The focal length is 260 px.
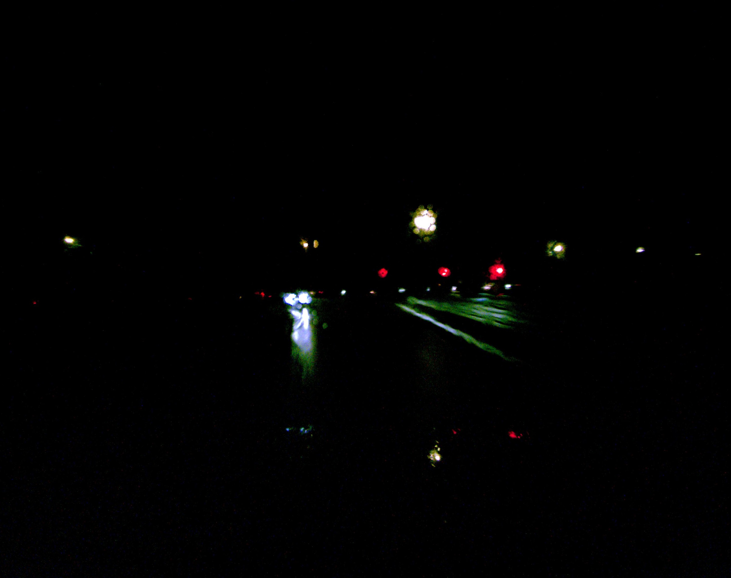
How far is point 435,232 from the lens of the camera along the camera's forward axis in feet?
54.5

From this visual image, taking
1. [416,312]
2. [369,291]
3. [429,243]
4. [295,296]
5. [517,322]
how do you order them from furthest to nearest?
1. [369,291]
2. [295,296]
3. [429,243]
4. [416,312]
5. [517,322]

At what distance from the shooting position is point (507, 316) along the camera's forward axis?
17.7ft

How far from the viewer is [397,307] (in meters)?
18.8

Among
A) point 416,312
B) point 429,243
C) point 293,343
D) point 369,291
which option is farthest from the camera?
point 369,291

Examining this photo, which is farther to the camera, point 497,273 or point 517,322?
point 497,273

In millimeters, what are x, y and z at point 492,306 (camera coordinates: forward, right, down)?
(5958, 2924, 332)

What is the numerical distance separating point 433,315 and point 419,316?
0.92 meters

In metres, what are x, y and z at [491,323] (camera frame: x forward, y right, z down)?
(6.23, 3.02, 0.76)

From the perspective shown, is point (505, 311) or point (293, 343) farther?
point (293, 343)

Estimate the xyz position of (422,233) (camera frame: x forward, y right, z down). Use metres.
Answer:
(52.76, 11.40, -12.00)

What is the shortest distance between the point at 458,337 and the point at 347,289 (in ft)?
215

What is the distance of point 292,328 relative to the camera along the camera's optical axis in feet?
37.9

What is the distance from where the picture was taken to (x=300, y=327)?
11698mm

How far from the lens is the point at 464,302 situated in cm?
775

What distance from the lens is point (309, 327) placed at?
1155 cm

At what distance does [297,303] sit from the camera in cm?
2450

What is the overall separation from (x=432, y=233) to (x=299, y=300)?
46.3 feet

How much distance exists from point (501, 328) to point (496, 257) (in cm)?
3651

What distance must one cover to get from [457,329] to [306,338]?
16.8 feet

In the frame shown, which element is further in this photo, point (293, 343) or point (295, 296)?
point (295, 296)

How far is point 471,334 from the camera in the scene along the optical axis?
24.5 feet

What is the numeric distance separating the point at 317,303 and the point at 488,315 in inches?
905
